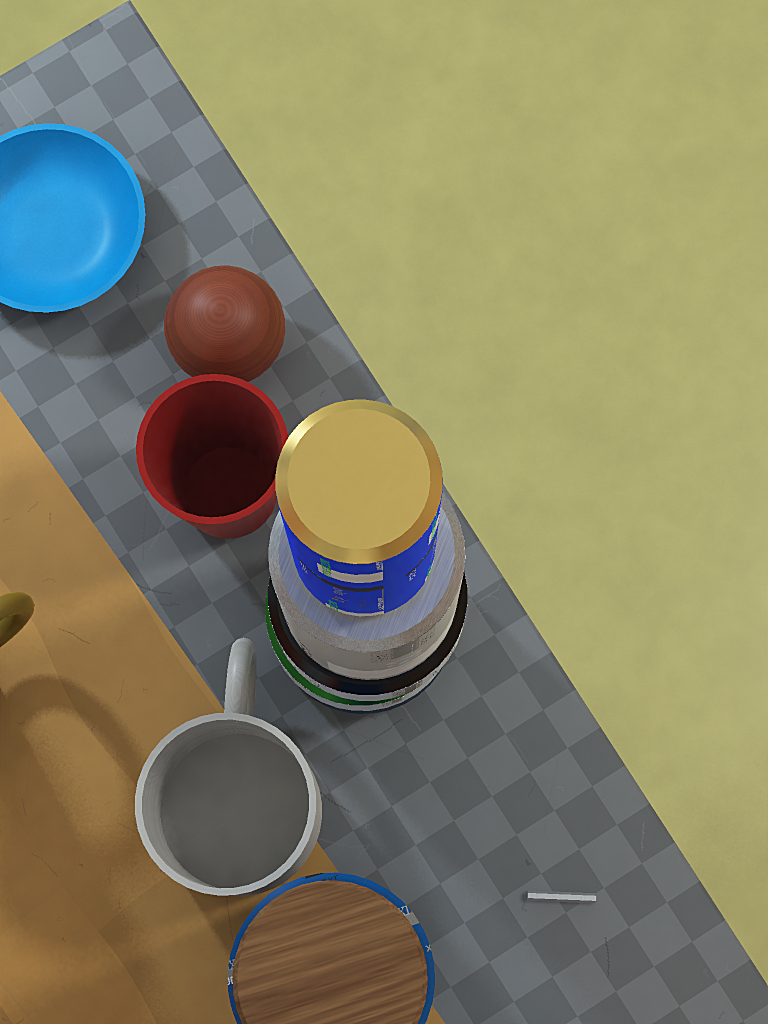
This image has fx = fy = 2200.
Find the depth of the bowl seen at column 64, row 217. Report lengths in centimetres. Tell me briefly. 106.7 centimetres or so.
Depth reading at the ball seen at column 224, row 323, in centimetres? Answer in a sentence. The ball seen at column 224, row 323 sits about 100.4 centimetres away.
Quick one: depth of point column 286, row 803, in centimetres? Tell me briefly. About 101.6 centimetres.
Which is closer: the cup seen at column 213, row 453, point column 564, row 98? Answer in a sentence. That's the cup seen at column 213, row 453.
